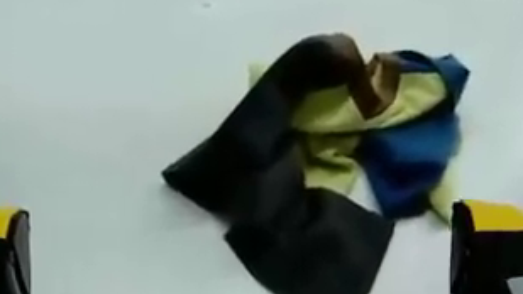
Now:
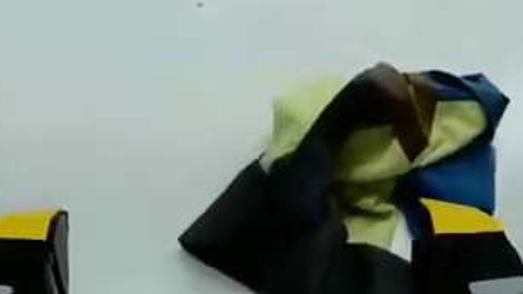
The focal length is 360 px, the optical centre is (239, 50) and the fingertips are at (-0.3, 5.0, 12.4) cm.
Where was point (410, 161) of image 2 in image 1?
[365, 118]
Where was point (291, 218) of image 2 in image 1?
[245, 155]
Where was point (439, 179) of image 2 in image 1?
[398, 141]
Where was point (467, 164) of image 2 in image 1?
[428, 129]
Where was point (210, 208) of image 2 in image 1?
[194, 149]
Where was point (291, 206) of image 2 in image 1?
[245, 145]
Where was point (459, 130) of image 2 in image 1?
[420, 98]
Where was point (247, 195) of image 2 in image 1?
[216, 136]
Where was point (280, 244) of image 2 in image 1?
[238, 177]
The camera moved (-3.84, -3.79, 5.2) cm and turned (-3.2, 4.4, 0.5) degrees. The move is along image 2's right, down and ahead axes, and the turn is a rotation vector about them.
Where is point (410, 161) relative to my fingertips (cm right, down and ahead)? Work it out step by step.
Match in image 1: (365, 118)
Lens distortion: too large to triangulate
Depth ≈ 20.7 cm
Right of the camera ≈ 11.1 cm
Down from the camera ≈ 7.2 cm
Offset = (right, down, depth) - fingertips = (11.1, 7.2, 20.7) - (-0.3, 5.0, 12.4) = (11.4, 2.2, 8.3) cm
Between the fingers? no
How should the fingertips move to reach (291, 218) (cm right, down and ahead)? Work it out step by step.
Match in image 1: (245, 155)
Lens distortion: too large to triangulate
Depth ≈ 17.2 cm
Right of the camera ≈ 2.7 cm
Down from the camera ≈ 8.8 cm
Offset = (right, down, depth) - fingertips = (2.7, 8.8, 17.2) - (-0.3, 5.0, 12.4) = (3.0, 3.8, 4.8) cm
Between the fingers? no
